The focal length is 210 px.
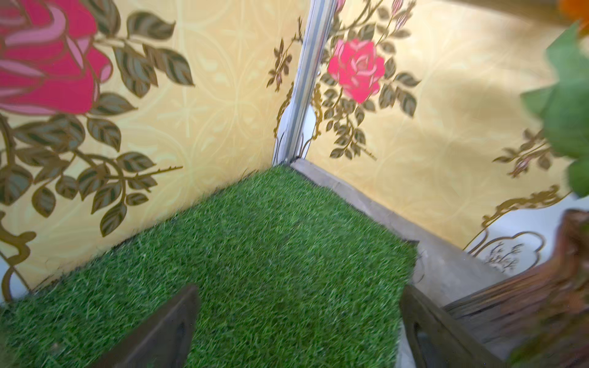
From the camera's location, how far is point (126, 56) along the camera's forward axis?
20.2cm

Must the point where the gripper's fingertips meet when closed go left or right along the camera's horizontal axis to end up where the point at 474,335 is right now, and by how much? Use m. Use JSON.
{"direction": "right", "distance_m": 0.171}

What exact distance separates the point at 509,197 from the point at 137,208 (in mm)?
627

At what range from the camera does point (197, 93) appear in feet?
0.920

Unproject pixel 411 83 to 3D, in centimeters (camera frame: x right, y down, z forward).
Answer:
(22.4, -17.3, 39.9)

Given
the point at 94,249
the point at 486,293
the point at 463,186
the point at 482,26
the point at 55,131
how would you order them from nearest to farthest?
1. the point at 55,131
2. the point at 486,293
3. the point at 94,249
4. the point at 482,26
5. the point at 463,186

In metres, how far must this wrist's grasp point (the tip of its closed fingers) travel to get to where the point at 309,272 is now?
0.212

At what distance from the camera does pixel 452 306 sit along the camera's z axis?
237mm

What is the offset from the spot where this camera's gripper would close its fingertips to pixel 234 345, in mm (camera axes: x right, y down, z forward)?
(-63, 110, 115)

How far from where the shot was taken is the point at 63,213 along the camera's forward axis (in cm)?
20.8

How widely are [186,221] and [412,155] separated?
451 millimetres

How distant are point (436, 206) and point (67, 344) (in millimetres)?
591

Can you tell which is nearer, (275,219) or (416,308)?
(416,308)

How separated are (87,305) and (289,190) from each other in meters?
0.314

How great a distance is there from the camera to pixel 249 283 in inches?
10.35

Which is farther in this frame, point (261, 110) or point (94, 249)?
point (261, 110)

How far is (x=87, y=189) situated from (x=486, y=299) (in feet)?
1.379

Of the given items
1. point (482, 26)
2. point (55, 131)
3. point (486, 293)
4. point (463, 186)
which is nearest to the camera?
point (55, 131)

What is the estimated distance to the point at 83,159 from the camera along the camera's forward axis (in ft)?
0.674

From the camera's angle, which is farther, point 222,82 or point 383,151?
point 383,151

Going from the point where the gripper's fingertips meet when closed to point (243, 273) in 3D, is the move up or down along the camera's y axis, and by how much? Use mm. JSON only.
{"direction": "down", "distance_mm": 66}

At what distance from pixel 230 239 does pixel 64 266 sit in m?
0.178

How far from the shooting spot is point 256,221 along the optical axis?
34.9cm

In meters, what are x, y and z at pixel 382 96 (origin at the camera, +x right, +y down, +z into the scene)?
(0.182, -0.161, 0.431)

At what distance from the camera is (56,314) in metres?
0.199

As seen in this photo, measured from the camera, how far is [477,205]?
1.376 ft

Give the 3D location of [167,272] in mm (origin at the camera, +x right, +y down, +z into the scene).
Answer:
(-157, 107, 250)
